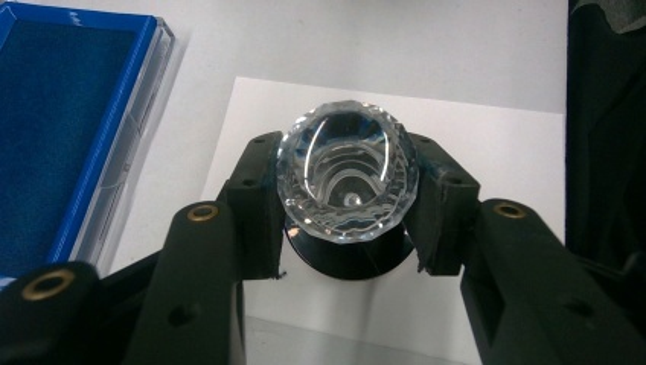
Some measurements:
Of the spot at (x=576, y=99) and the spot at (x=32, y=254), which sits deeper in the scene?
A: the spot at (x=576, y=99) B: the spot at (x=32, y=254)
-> A
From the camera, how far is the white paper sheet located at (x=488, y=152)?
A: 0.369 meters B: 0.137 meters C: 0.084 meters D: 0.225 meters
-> B
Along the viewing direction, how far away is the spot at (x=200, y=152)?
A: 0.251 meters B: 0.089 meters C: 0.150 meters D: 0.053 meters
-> C
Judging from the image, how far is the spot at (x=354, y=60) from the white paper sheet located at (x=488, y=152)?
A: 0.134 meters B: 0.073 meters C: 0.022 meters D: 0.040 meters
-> B
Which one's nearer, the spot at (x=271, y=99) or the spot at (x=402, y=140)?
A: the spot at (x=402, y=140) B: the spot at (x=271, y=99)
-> A
